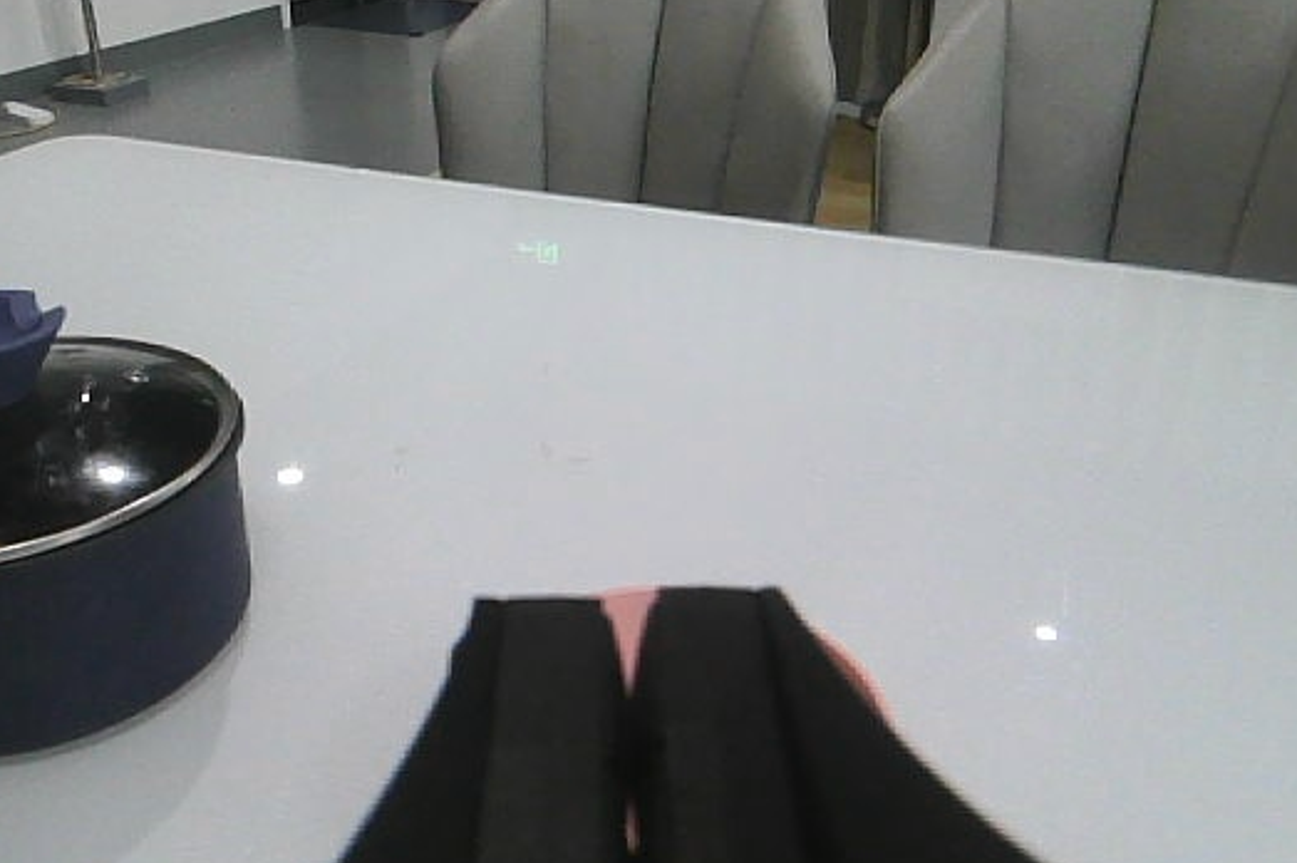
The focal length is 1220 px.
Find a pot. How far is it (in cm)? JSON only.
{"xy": [30, 544], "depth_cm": 40.1}
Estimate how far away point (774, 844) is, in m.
0.085
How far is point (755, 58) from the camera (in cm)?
136.8
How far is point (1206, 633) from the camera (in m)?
0.510
